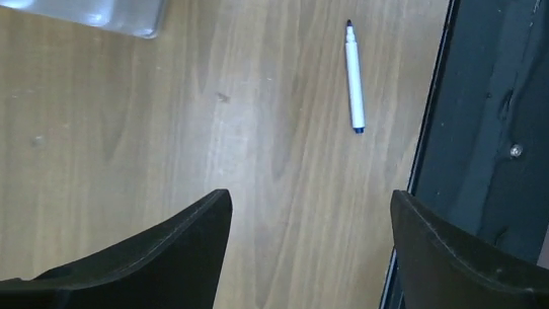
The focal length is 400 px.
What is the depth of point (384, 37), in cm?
31.3
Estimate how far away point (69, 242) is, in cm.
33.0
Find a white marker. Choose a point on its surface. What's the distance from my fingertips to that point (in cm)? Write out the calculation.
Where the fingertips would meet: at (309, 198), depth ≈ 14.9 cm
White marker: at (357, 105), depth ≈ 31.4 cm
Ahead = object depth − fingertip depth = 31.4 − 14.9 = 16.5 cm
Right of the fingertips ≈ 3.0 cm
Down from the fingertips ≈ -5.3 cm
Distance = √(ahead² + right² + down²) = √(16.5² + 3.0² + (-5.3)²) = 17.6 cm
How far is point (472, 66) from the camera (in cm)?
32.2
